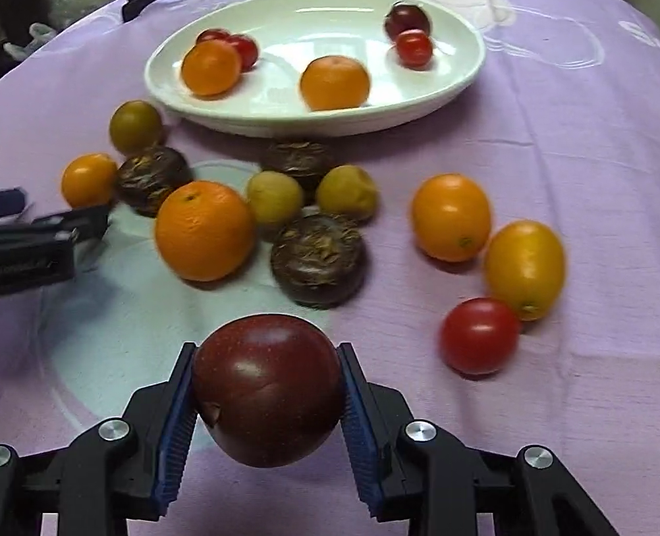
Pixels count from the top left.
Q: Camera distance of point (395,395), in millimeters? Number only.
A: 93
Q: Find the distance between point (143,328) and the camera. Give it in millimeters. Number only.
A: 166
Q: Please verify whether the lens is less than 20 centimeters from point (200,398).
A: yes
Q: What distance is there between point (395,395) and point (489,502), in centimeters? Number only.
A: 3.5
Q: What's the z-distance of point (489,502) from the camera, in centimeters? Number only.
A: 6.7
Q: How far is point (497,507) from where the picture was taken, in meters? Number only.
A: 0.067
